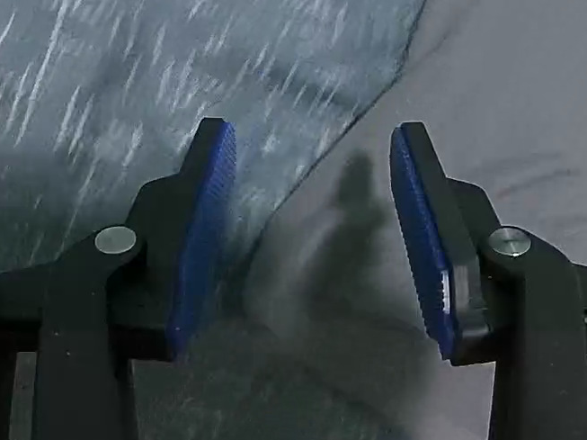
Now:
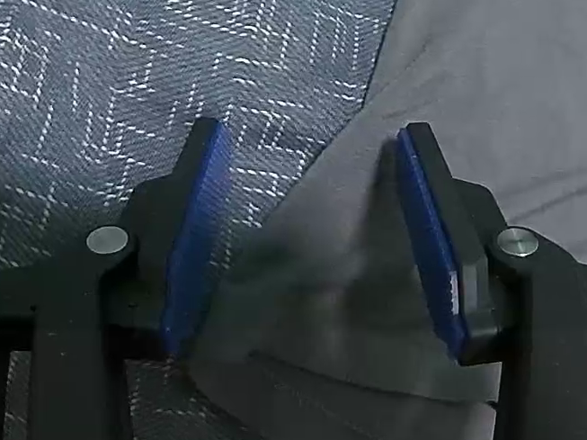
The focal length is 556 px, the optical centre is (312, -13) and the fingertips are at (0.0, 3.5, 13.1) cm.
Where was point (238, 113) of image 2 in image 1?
[293, 87]
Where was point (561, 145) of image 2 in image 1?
[550, 143]
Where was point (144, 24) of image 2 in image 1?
[221, 2]
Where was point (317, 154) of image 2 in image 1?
[342, 135]
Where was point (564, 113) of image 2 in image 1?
[555, 119]
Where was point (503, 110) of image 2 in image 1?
[502, 111]
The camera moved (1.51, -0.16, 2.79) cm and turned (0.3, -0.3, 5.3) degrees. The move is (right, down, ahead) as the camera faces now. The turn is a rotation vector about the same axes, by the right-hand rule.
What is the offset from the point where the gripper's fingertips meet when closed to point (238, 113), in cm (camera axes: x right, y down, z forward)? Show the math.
Same point in image 1: (293, 87)
Lens distortion: small
Corrected for the turn = (293, 87) rotated by (-0.3, 0.3, -5.3) degrees = (305, 91)
Parallax in x = 305 - 238 = 67 px
Pixels from centre = 305 - 312 = -7 px
Depth = (focal length · move right - pixels from centre · move ahead) / parallax = (556 · 1.51 - (-7) · 2.79) / 67 = (839.56 - (-19.53)) / 67 = 859.09 / 67 = 12.8 cm
Right of the camera = (x - centre x) · depth / focal length = (238 - 312) · 12.8 / 556 = -1.7 cm
Down from the camera = (y - centre y) · depth / focal length = (113 - (-13)) · 12.8 / 556 = 2.9 cm
From the fingertips = (right, down, depth) - fingertips = (-1.7, 2.9, 12.8) - (0.0, 3.5, 13.1) = (-1.7, -0.6, -0.3) cm
Between the fingers? yes
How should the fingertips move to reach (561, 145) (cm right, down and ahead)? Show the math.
Same point in image 1: (550, 143)
Lens distortion: too large to triangulate
Depth by eye ≈ 15.7 cm
Right of the camera ≈ 7.8 cm
Down from the camera ≈ 5.0 cm
From the fingertips = (right, down, depth) - fingertips = (7.8, 5.0, 15.7) - (0.0, 3.5, 13.1) = (7.8, 1.5, 2.6) cm
Between the fingers? no
